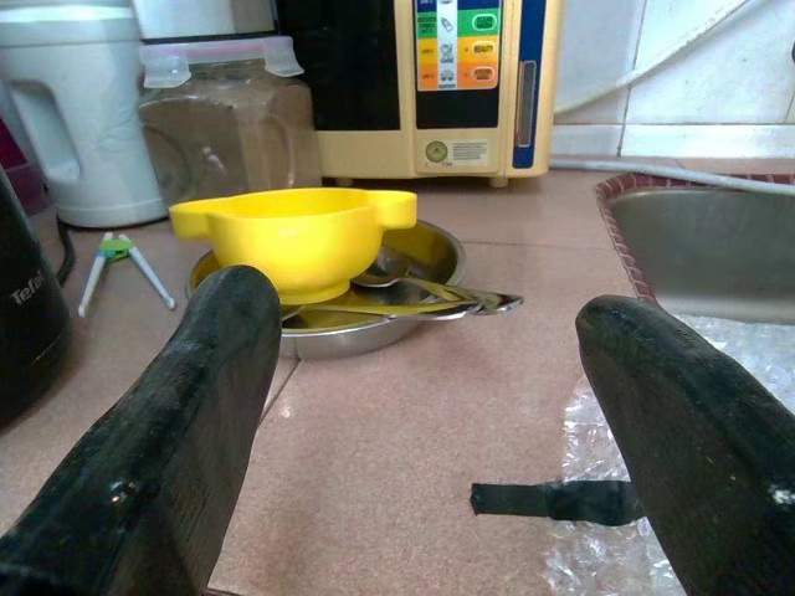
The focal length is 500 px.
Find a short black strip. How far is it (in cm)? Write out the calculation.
Position in the image: (547, 499)
Edges: (556, 519), (557, 480)
Size in the image = sqrt((557 - 556)^2 + (519 - 480)^2) = 39 px
Physical size ≈ 1.4 cm
Distance from the camera = focal length * physical size / size in the image = 500 * 1.4 / 39 = 17.9 cm
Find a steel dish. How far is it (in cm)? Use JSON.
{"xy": [435, 262], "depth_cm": 32.2}
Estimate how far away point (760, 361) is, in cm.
18.4
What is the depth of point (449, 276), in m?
0.295
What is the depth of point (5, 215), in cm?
23.1
